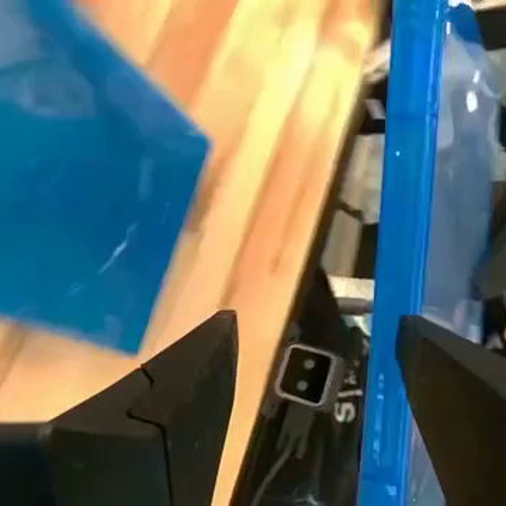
Question: Is the separation between the blue case near (20, 159) and the tool tip below 0.4 m?
Answer: yes

